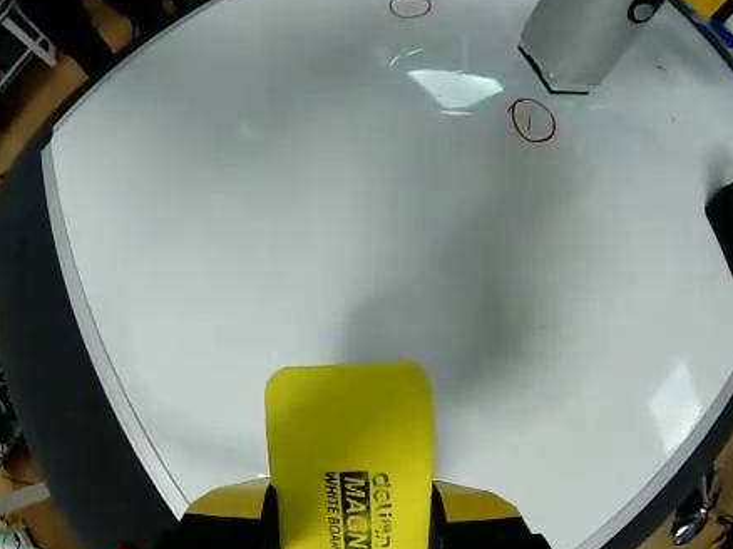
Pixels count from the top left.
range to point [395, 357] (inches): 7
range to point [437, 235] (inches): 8
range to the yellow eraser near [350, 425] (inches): 3
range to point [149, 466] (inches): 7
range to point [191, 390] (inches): 7
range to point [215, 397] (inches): 7
